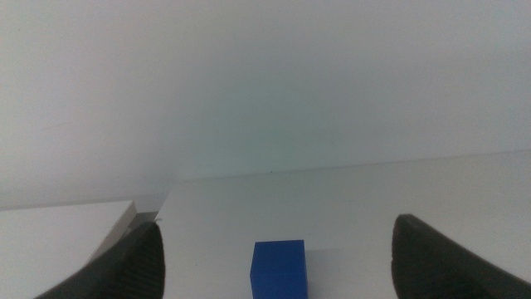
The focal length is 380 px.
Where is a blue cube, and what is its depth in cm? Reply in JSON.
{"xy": [279, 281], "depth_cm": 33.9}
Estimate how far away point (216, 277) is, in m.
0.41
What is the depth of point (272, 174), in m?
0.65
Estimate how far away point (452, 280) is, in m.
0.08
